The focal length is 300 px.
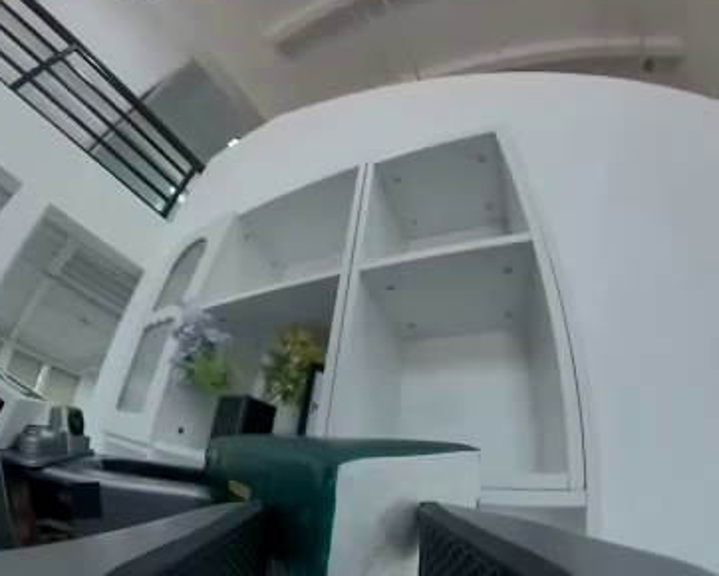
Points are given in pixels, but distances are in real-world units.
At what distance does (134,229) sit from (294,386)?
2102 mm

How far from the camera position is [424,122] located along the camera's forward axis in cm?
128.7

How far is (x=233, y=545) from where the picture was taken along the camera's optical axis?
7.0 centimetres

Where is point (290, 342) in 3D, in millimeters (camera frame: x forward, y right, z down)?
(630, -149, 115)

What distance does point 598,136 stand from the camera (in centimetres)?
80.8

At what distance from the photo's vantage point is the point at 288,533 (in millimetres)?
82

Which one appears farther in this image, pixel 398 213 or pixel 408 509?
pixel 398 213

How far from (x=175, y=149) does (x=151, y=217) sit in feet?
3.16

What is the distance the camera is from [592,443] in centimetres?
22.2

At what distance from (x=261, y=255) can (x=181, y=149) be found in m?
2.56

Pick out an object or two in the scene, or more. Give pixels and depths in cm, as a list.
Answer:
- pack (354, 533): 7.8 cm

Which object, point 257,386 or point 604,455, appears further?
point 257,386

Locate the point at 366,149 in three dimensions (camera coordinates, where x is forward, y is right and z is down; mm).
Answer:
(1328, 32, -619)

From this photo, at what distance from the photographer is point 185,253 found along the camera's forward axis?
87.5 centimetres

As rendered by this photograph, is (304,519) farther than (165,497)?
No

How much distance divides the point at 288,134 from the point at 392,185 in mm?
1747

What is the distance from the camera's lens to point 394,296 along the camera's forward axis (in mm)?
534

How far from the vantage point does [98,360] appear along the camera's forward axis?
13.329ft
